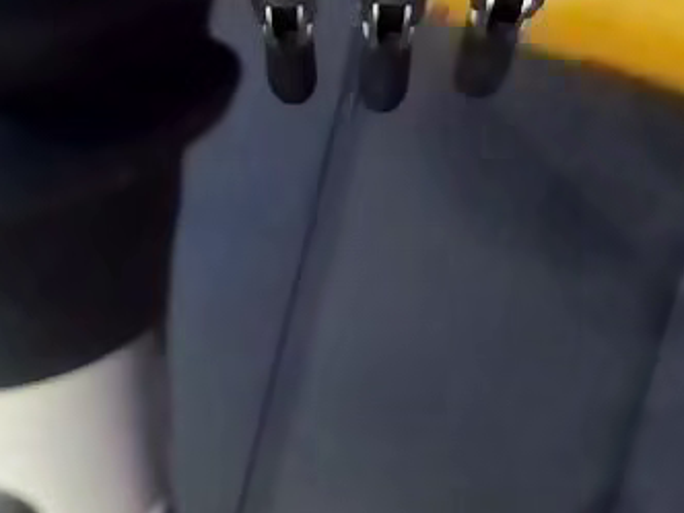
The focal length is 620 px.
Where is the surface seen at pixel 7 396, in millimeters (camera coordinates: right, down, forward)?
(-33, 14, 61)

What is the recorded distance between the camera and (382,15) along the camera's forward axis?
132 mm

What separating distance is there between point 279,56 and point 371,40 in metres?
0.022

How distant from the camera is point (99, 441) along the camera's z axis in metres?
0.069

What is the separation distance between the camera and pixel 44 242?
5.3 centimetres

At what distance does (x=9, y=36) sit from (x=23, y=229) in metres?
0.017

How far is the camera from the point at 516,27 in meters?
0.130

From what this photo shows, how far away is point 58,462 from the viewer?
68 millimetres

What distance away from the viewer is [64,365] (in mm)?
62

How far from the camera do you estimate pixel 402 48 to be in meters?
0.143

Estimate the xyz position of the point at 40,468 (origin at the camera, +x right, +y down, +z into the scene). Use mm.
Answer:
(-33, 23, 67)

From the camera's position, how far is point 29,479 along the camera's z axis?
0.068 metres

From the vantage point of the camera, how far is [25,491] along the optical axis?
68 mm

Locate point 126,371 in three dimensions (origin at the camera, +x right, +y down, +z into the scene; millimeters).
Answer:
(-24, 13, 67)
